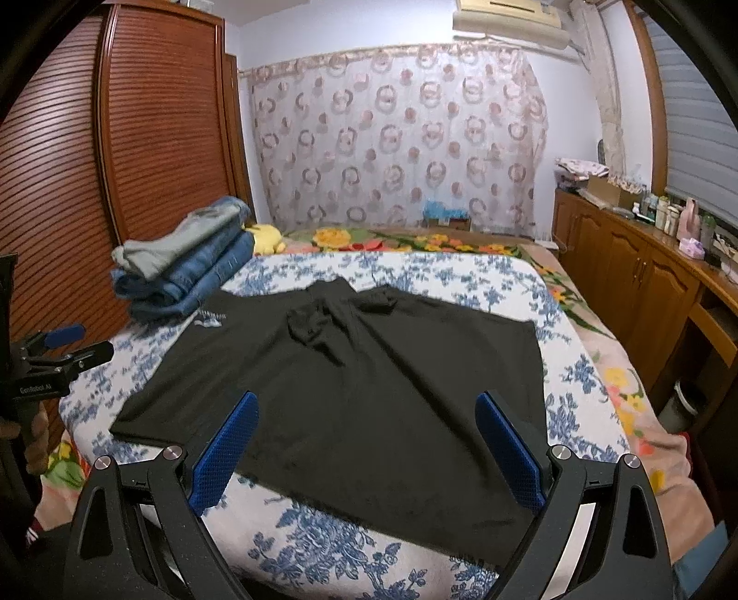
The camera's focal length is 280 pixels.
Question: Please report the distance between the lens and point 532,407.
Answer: The depth of point 532,407 is 22.8 centimetres.

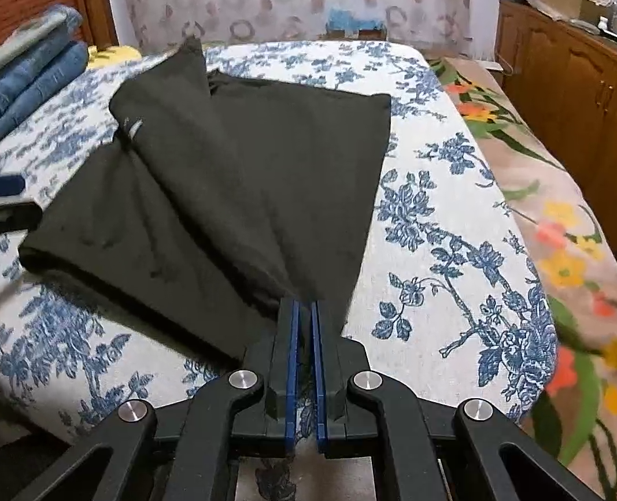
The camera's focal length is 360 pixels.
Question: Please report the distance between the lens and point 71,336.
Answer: The depth of point 71,336 is 13.4 centimetres.

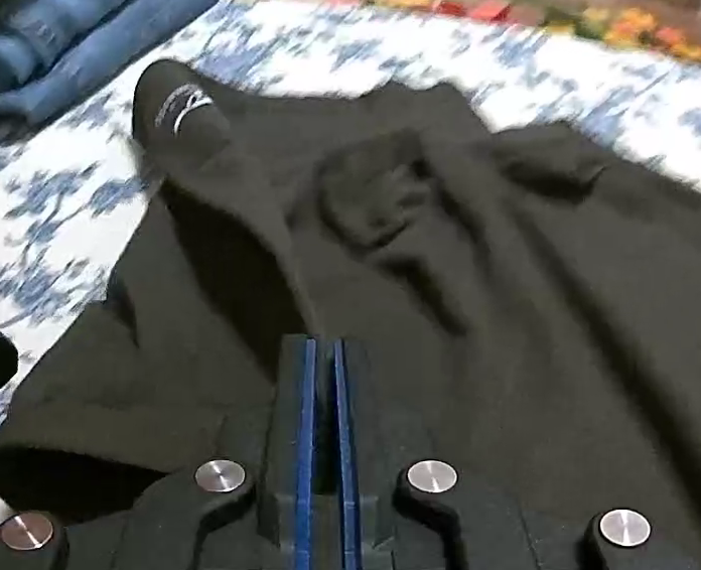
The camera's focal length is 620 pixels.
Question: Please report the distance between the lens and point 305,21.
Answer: The depth of point 305,21 is 51.5 centimetres.

